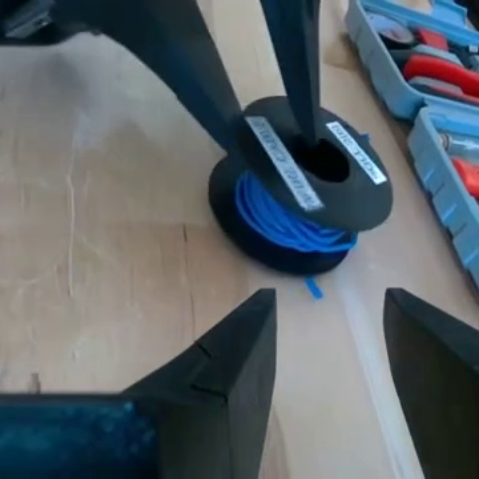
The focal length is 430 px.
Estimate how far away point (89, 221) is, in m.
0.151
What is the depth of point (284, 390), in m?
0.142
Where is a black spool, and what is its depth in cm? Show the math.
Pixel: (301, 180)
Edge pixels: (240, 158), (371, 227)
Size in pixels = sqrt((371 - 240)^2 + (227 - 158)^2) = 148 px
Physical size ≈ 5.3 cm
Distance from the camera = focal length * physical size / size in pixels = 430 * 5.3 / 148 = 15.4 cm
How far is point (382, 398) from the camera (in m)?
0.154
